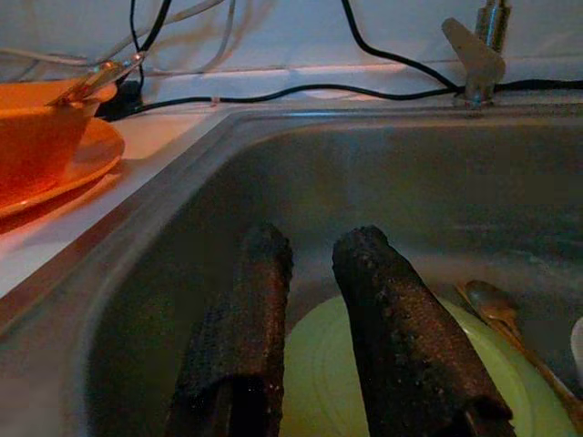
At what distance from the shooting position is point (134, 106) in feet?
1.471

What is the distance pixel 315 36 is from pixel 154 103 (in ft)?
0.684

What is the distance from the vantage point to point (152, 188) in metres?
0.249

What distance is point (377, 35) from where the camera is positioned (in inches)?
15.77

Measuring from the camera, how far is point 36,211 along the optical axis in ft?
0.737

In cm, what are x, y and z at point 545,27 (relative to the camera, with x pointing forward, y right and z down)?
(37.8, 26.8, -19.6)

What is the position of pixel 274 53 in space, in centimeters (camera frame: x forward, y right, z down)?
(43.1, -1.8, -19.1)

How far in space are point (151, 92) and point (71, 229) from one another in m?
0.309

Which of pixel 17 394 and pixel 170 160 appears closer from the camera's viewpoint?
pixel 17 394

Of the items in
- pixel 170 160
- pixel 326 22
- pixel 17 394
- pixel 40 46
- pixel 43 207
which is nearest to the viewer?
pixel 17 394

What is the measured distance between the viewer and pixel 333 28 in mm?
406

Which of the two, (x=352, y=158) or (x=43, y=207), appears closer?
(x=43, y=207)

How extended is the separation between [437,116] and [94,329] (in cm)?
34.0

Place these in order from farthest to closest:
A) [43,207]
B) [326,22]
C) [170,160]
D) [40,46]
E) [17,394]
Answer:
[40,46]
[326,22]
[170,160]
[43,207]
[17,394]

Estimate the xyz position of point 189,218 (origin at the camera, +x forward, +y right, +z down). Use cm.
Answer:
(24.0, -6.7, 0.2)

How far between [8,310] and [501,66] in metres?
0.389

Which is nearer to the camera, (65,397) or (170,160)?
(65,397)

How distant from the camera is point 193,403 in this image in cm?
5.7

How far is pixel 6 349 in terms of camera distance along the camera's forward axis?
127 mm

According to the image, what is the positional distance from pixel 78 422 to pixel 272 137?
0.279m

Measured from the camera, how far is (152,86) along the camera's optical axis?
462 mm

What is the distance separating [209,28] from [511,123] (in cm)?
34.2

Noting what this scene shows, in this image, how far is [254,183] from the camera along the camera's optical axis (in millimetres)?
329
